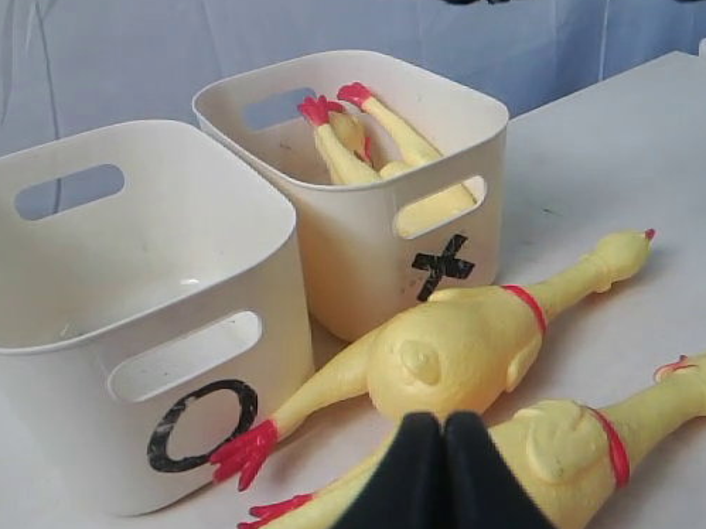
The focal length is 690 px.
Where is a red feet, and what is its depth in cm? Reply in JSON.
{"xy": [245, 454], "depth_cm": 40.5}
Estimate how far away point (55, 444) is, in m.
0.365
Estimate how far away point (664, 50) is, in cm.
105.2
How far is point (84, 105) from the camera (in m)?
0.672
